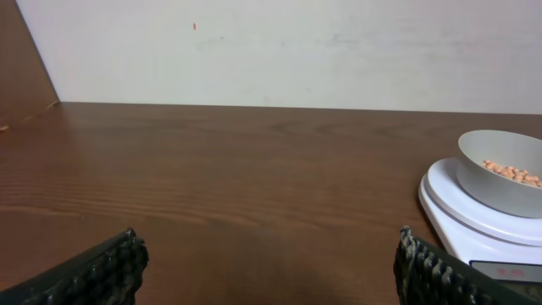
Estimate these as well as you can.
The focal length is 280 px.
(1) Quick one: lateral offset from the jaws to the scale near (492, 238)?
Solution: 21.7 cm to the right
(2) The bowl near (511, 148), relative to the gripper: left side or right side?
Solution: right
(3) After going 40 cm forward, am I still short of the bowl?
Solution: no
(4) What forward distance along the gripper's pointing direction separates the fingertips from the scale?
Solution: approx. 13.5 cm
